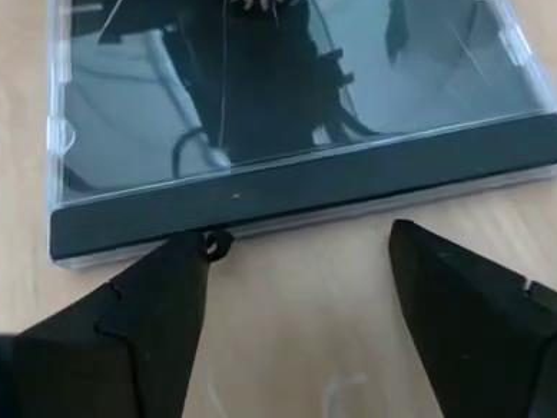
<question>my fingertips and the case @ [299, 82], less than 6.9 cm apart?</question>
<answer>Yes.</answer>
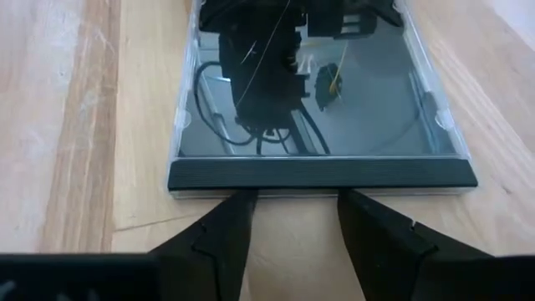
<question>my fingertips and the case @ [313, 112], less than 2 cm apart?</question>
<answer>No.</answer>
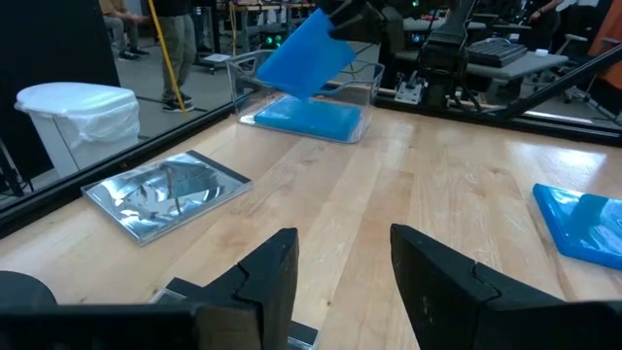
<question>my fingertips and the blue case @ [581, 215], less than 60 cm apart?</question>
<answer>Yes.</answer>
